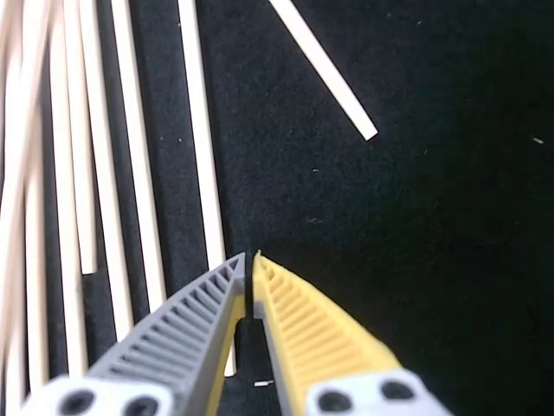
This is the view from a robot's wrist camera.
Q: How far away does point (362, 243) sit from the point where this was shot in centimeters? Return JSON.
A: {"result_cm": 13.9}
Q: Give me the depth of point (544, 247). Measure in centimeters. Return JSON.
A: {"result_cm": 13.3}
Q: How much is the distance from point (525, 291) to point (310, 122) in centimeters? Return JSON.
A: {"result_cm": 9.3}
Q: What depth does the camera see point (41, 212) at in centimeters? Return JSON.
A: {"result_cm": 15.0}
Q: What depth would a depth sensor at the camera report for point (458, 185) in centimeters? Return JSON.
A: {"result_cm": 13.7}
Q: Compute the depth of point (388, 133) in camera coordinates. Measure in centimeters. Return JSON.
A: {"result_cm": 13.9}
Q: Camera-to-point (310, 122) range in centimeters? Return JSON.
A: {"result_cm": 14.2}
